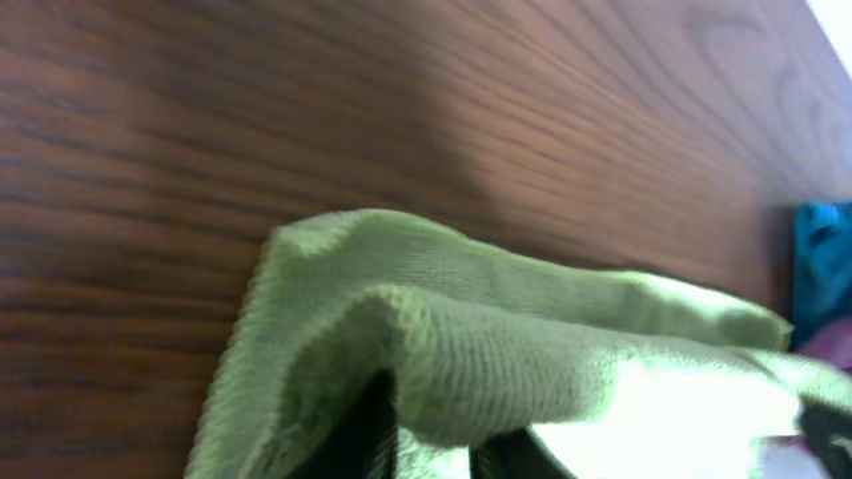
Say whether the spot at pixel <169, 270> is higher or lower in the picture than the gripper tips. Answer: higher
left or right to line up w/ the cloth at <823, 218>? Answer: right
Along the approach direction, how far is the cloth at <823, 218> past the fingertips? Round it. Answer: approximately 0.23 m
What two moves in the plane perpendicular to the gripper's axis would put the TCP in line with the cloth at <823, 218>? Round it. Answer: right: 0.30 m and down: 0.06 m
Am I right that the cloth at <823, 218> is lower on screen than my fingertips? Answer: no
